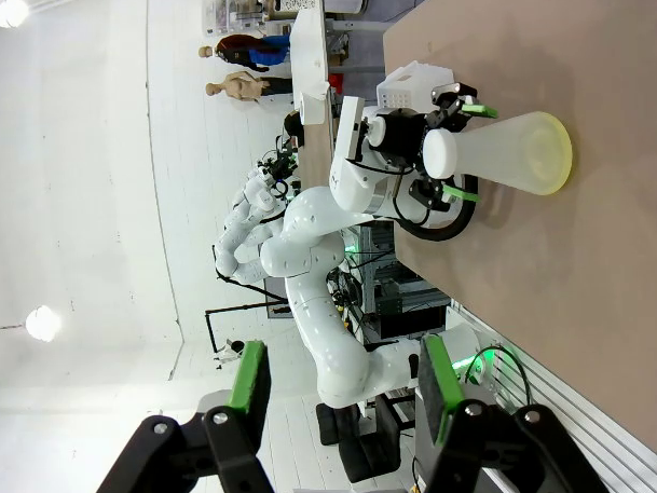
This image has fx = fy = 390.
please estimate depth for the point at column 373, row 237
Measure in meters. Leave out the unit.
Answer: 1.975
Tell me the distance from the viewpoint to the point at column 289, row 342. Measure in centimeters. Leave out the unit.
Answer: 459.2
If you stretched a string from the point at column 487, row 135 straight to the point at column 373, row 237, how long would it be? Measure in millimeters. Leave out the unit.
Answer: 1582
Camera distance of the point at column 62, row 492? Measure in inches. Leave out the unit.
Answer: 88.8
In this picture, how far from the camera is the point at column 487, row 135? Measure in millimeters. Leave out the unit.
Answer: 396
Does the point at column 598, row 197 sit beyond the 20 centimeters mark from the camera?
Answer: Yes
